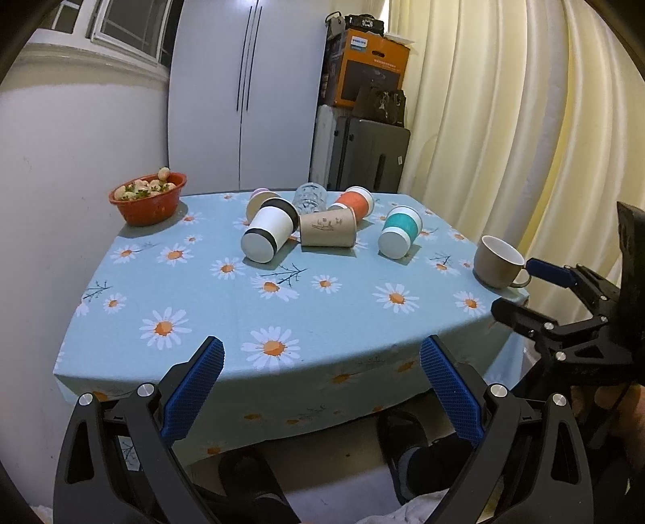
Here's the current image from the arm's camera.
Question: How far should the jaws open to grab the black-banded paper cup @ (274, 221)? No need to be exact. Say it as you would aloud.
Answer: six centimetres

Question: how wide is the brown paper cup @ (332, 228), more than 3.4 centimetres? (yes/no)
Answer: yes

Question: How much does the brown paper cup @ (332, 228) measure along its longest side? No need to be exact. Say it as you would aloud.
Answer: nine centimetres

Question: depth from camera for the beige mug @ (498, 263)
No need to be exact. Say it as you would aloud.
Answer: thirty-six centimetres

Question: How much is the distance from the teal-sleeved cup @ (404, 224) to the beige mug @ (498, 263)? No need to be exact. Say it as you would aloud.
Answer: nineteen centimetres

